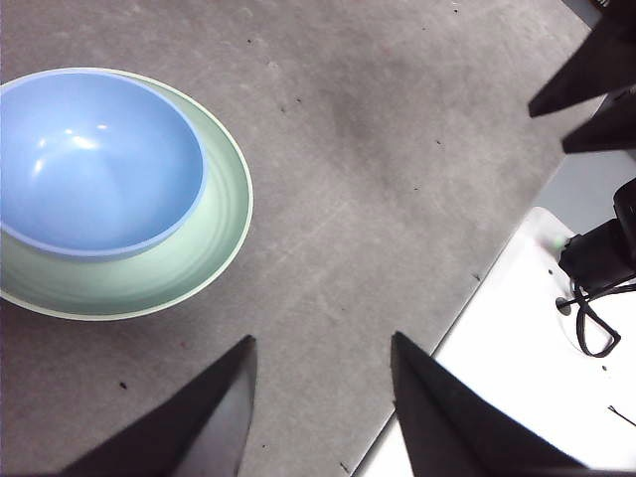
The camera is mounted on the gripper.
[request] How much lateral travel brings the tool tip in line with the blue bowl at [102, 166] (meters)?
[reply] Left by 0.154 m.
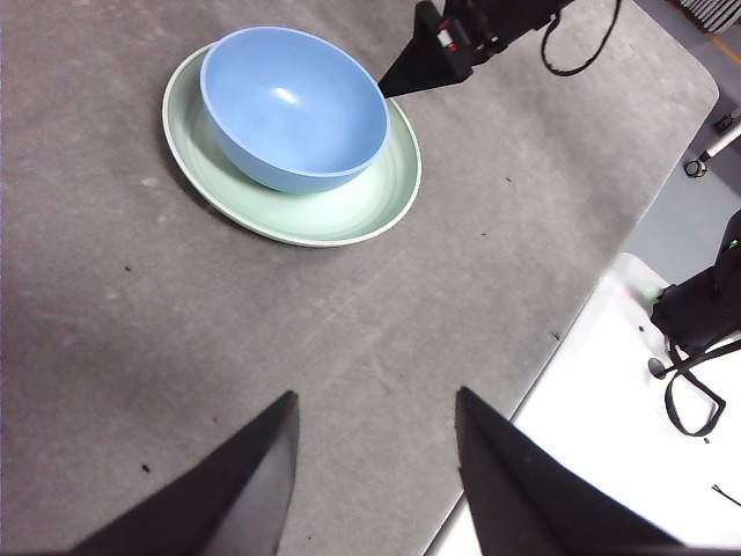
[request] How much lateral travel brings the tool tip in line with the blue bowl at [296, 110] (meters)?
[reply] Left by 0.069 m.
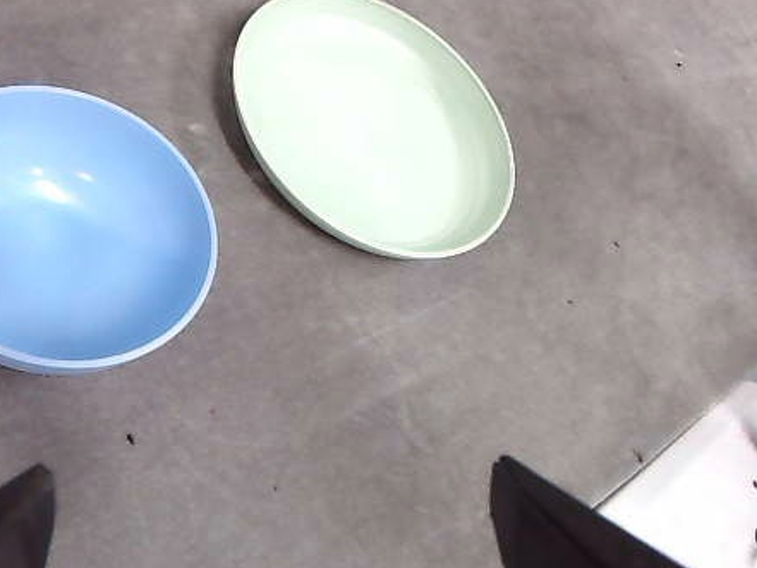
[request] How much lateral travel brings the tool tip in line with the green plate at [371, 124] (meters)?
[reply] Right by 0.062 m.
